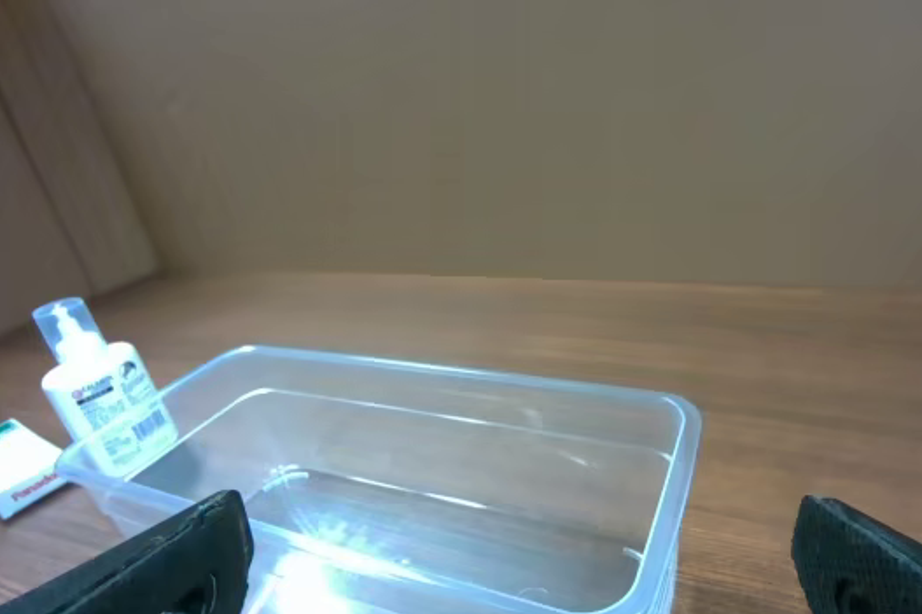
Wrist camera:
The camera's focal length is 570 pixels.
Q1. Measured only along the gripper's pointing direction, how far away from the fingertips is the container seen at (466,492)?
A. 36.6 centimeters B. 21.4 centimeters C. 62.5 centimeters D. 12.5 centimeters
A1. B

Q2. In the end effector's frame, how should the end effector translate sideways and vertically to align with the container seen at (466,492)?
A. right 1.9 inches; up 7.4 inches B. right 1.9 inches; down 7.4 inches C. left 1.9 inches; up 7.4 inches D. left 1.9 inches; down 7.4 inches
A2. D

